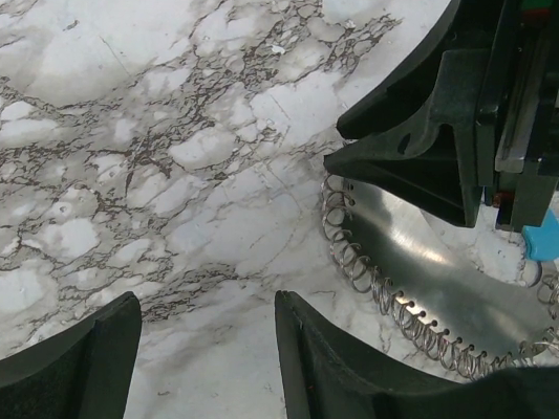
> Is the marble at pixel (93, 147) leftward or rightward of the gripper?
left
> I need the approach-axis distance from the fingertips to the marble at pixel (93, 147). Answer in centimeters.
11.8
